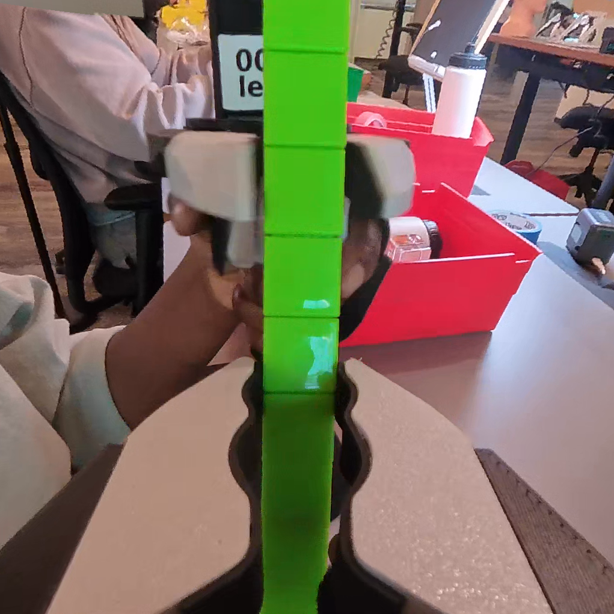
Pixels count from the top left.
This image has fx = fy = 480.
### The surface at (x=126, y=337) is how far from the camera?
13.8 inches

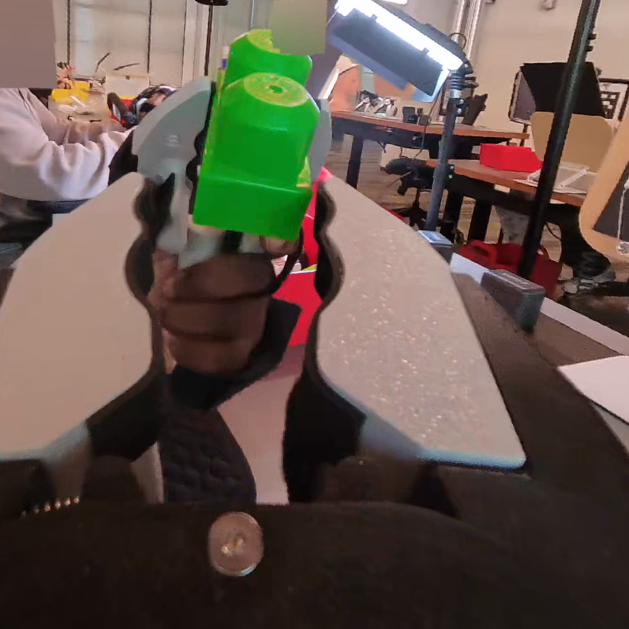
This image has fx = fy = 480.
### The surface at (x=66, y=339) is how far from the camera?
2.9 inches

